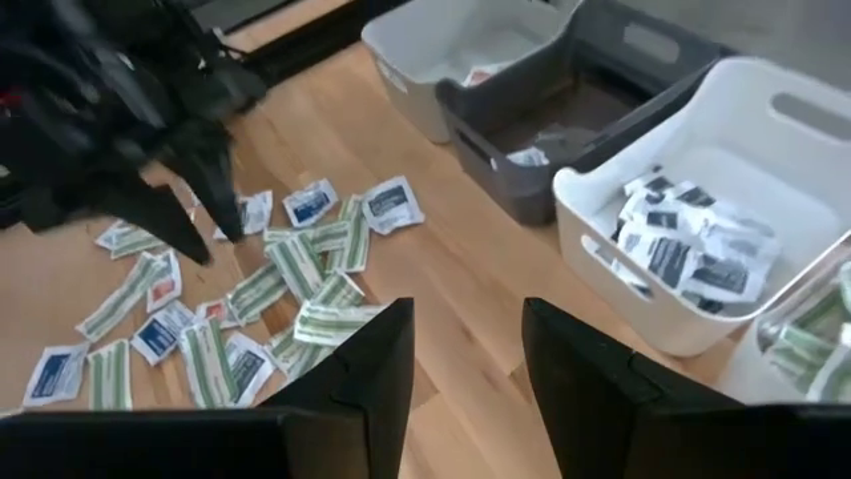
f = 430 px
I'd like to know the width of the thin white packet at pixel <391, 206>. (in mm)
49 mm.

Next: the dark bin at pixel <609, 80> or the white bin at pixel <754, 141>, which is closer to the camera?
The white bin.

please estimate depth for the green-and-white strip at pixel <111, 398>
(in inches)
13 in.

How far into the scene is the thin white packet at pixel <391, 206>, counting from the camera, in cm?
40 cm.

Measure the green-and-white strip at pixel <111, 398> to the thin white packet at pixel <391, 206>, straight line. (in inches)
11 in.

